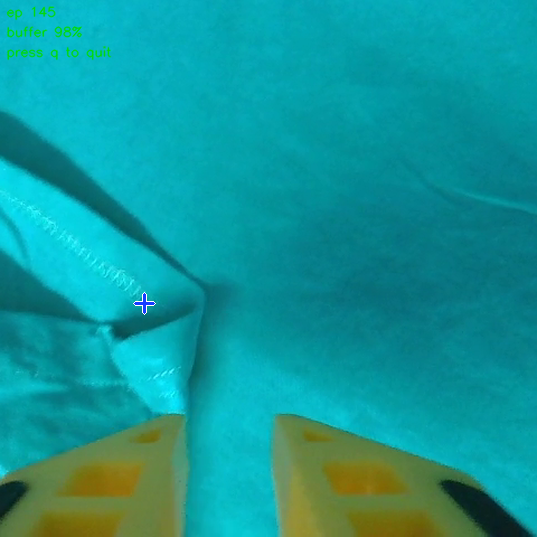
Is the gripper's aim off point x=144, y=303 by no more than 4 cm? Yes.
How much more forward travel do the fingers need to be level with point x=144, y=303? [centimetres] 5.1 cm.
